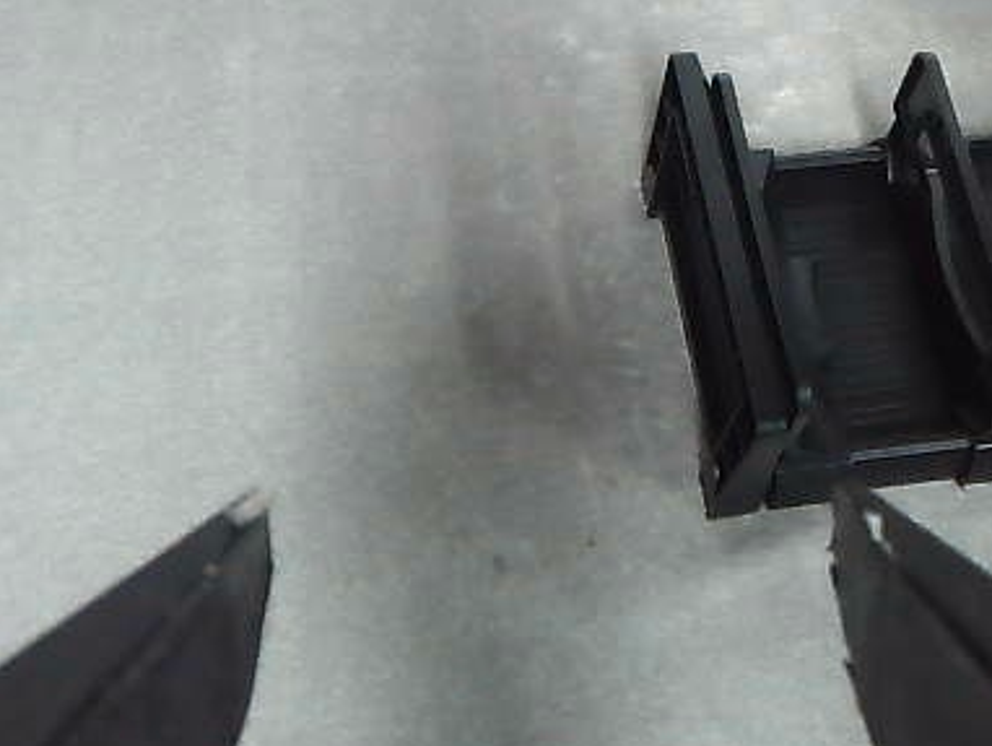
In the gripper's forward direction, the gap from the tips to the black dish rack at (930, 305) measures 256 mm.
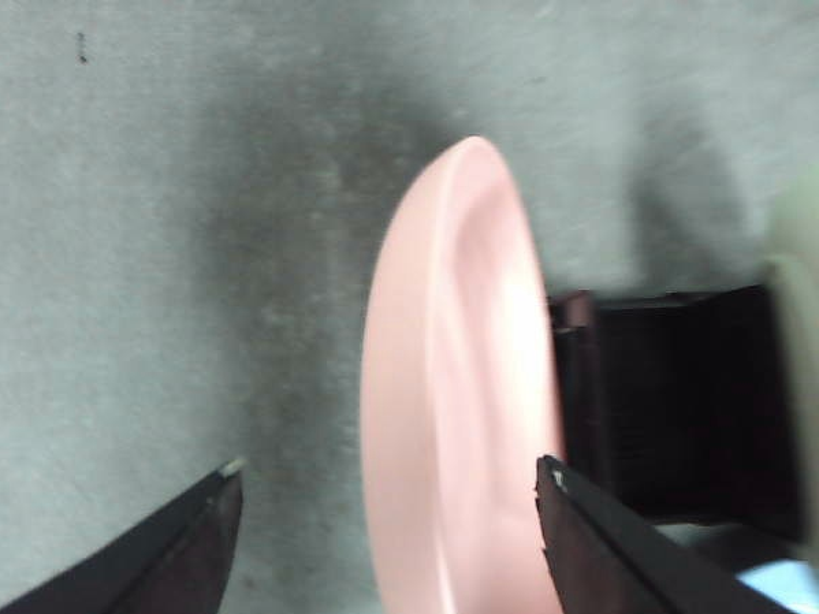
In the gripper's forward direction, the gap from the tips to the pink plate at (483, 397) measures 132 mm.
